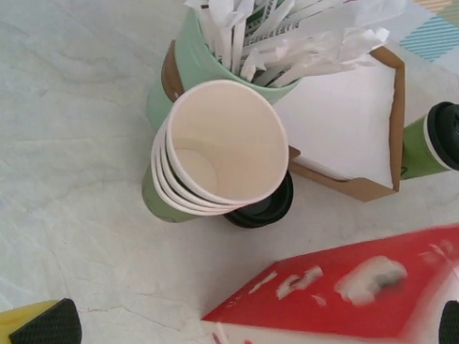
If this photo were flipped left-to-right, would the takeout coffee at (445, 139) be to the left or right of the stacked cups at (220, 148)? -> Left
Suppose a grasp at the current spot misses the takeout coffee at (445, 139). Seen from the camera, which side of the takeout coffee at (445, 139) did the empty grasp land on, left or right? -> Left
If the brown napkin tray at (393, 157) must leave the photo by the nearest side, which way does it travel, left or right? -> Right
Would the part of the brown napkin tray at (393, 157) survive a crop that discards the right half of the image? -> No
